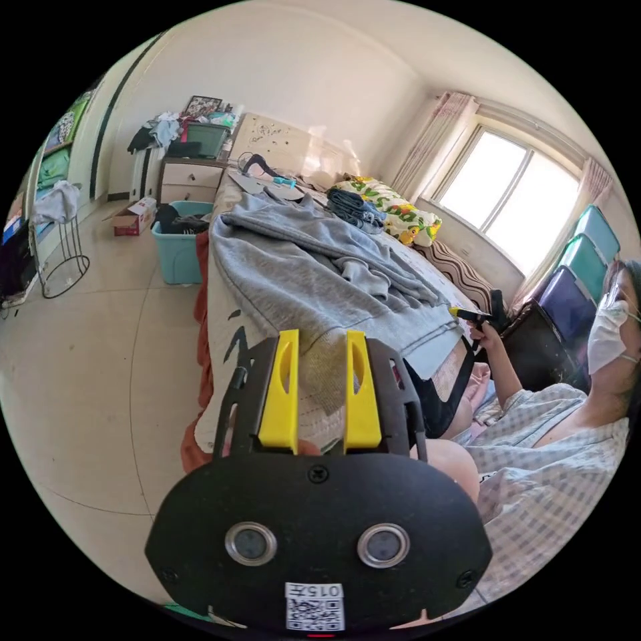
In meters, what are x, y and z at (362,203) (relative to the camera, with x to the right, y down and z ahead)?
(0.213, -0.641, 0.845)

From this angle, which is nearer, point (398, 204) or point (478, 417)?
point (478, 417)

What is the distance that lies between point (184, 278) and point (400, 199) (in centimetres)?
210.7

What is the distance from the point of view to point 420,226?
1497 millimetres

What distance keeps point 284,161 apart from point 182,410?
2.61 meters

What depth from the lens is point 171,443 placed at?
17.46 inches

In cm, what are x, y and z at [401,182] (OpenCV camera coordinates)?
(112.0, -203.1, 204.0)

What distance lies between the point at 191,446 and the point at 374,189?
2.34 meters

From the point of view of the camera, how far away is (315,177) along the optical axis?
6.716 feet

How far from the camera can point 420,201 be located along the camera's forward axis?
2016 mm

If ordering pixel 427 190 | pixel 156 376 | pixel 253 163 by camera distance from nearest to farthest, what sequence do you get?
1. pixel 156 376
2. pixel 253 163
3. pixel 427 190

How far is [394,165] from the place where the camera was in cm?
206.9

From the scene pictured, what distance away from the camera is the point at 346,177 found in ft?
6.83

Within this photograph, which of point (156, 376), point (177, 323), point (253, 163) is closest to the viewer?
point (156, 376)

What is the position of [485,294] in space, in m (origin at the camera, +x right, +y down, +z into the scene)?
(1.525, -0.300, 1.337)

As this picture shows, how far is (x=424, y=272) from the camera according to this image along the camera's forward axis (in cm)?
100.5

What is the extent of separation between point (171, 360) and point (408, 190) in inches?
118.44

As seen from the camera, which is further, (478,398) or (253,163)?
(253,163)

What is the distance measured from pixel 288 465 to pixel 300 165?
9.122ft

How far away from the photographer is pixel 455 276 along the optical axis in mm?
1525

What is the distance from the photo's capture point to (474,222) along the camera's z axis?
66.83 inches

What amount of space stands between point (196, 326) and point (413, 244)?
2.09 meters

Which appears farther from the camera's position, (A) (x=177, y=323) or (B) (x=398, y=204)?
(B) (x=398, y=204)
